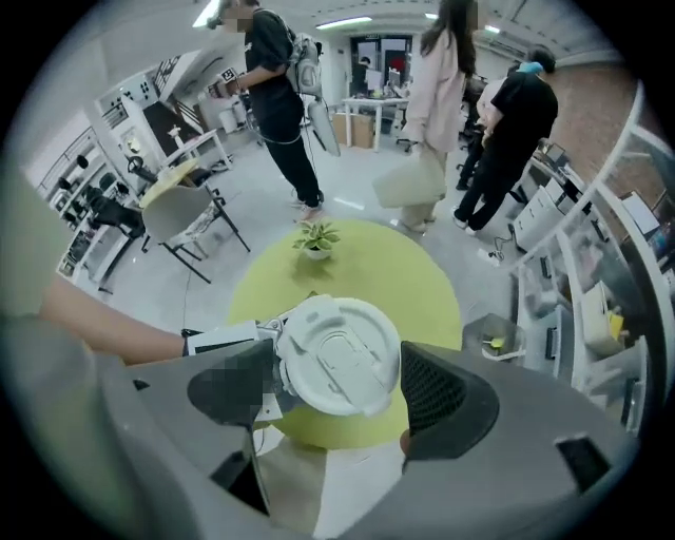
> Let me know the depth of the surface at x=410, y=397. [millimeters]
70
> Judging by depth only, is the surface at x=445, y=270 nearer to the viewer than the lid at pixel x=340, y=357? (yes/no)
no
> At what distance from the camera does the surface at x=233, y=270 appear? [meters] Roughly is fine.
1.18
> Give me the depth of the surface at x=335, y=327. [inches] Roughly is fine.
4
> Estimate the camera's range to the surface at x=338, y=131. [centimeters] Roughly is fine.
218
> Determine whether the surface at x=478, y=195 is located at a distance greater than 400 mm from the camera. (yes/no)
yes
